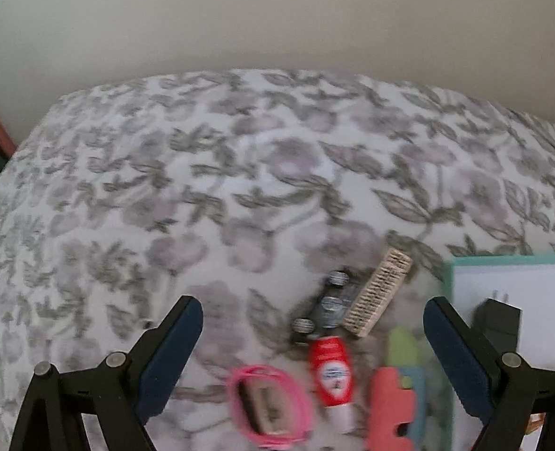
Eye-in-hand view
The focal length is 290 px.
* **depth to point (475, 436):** 14.3 cm
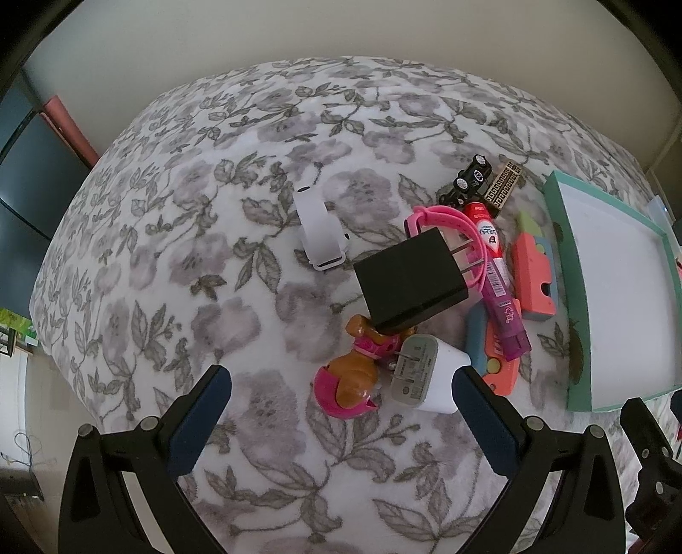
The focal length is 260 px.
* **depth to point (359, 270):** 13.9 cm
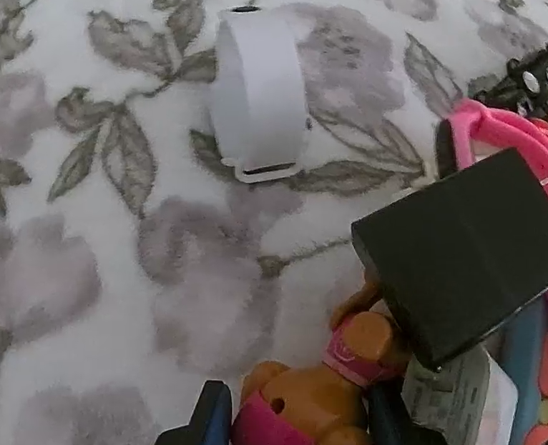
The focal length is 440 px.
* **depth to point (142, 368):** 13.2 cm
